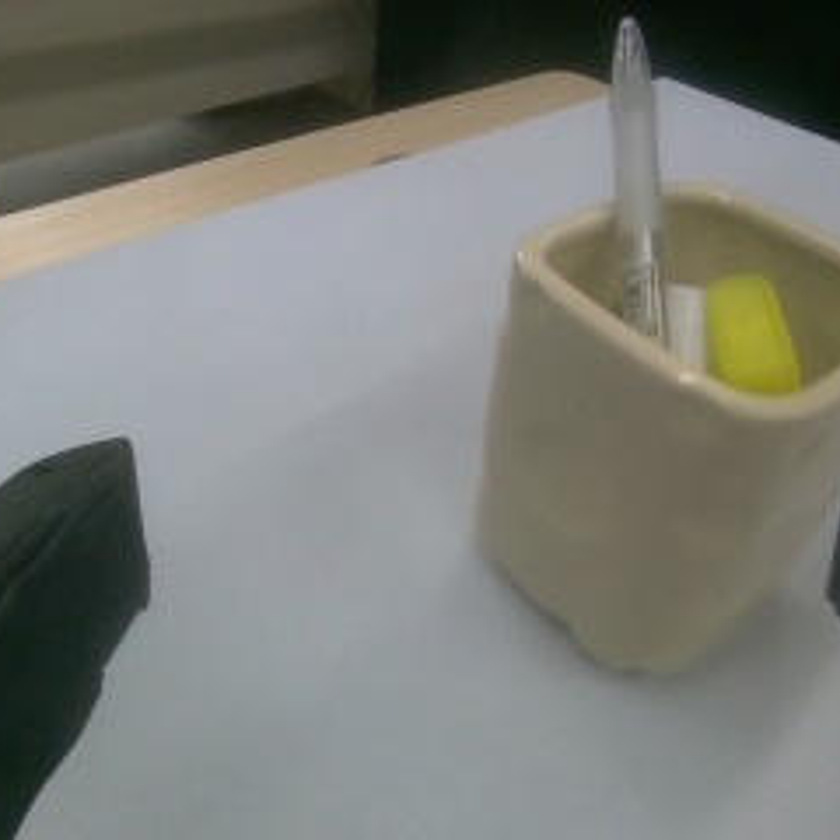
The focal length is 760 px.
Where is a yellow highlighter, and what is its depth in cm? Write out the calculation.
Location: (754, 362)
Edge pixels: (726, 278), (765, 394)
Size in the image = √((765 - 726)² + (394 - 278)²) = 122 px
True size ≈ 2.5 cm
Depth = focal length × true size / size in the image = 760 × 2.5 / 122 = 15.6 cm
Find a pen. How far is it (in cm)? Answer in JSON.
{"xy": [631, 85], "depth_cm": 19.5}
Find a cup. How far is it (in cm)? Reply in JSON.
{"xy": [663, 481], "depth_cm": 16.2}
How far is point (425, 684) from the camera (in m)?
0.21
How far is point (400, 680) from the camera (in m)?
0.22
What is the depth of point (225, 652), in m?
0.22
